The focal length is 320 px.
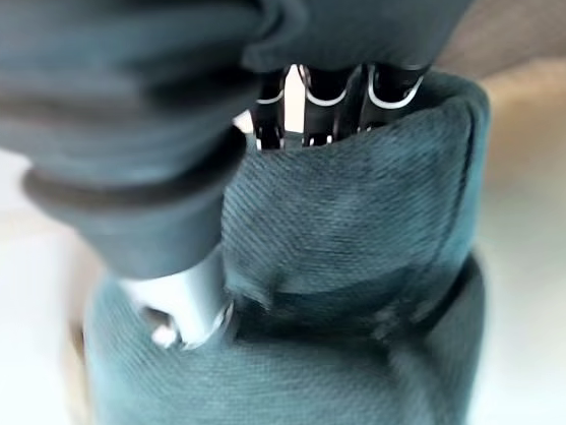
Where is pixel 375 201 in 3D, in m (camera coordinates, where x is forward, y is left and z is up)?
(0.106, -0.029, 0.003)

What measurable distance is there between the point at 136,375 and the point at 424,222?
107 millimetres

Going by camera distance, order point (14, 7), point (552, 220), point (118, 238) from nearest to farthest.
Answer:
point (14, 7)
point (118, 238)
point (552, 220)

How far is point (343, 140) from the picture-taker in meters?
0.11

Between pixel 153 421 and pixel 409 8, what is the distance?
134 millimetres

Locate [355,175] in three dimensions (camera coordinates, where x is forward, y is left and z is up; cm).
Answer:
(10.6, -2.3, 1.2)

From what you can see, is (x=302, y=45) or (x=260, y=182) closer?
(x=302, y=45)

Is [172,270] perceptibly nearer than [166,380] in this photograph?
Yes

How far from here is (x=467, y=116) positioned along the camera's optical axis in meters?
0.11

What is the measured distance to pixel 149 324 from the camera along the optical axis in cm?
9.0

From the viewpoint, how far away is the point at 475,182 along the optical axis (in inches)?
4.45

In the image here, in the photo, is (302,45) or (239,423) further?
(239,423)

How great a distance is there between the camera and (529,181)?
0.19 metres

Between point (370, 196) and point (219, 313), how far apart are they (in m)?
0.06

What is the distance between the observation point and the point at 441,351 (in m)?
0.11

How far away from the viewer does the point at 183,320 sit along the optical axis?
0.295 feet

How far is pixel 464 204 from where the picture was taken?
0.364 feet

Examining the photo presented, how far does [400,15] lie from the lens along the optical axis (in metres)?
0.07

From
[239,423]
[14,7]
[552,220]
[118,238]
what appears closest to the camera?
[14,7]

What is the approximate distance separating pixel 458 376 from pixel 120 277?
106 millimetres

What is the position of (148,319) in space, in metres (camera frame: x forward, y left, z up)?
(0.088, 0.039, -0.031)

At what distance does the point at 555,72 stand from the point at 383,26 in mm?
184

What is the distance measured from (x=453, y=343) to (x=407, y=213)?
1.82 inches
